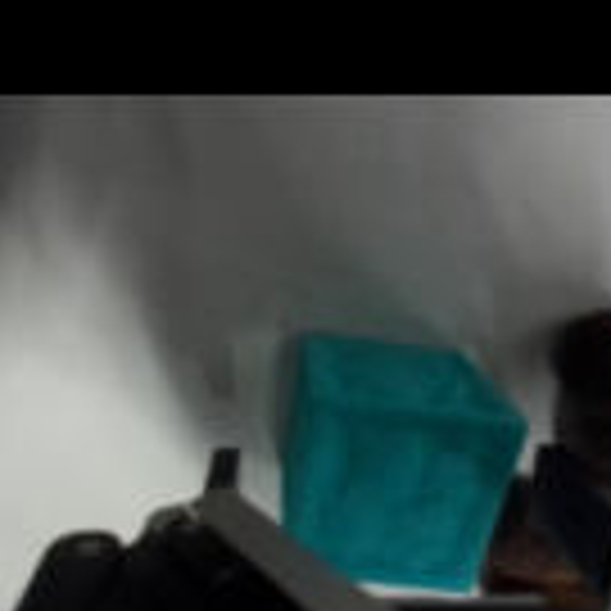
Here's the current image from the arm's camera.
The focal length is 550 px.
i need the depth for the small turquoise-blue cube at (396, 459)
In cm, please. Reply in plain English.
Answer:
From the viewpoint of this photo, the small turquoise-blue cube at (396, 459) is 13.6 cm away.
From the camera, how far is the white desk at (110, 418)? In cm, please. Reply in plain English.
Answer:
The white desk at (110, 418) lies at roughly 18.2 cm from the camera.
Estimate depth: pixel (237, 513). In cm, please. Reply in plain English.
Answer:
The distance from the camera to pixel (237, 513) is 9.8 cm.
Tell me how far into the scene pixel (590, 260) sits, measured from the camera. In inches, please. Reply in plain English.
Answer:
The z-distance from the camera to pixel (590, 260) is 7.0 in.
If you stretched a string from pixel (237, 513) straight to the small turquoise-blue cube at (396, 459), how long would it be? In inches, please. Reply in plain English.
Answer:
A string stretched from pixel (237, 513) to the small turquoise-blue cube at (396, 459) would measure 2.0 in.
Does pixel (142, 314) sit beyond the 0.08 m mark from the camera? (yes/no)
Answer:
Yes
